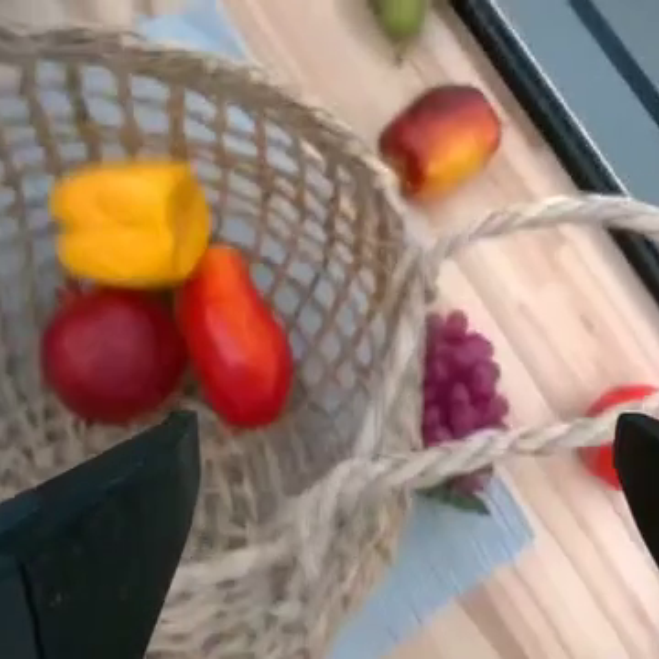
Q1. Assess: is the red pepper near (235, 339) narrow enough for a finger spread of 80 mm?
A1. Yes

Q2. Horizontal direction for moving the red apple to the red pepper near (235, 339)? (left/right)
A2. Right

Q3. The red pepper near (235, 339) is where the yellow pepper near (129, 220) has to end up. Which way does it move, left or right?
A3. Right

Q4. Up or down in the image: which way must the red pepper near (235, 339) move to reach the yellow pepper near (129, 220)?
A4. Up

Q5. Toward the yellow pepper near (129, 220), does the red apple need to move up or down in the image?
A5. Up

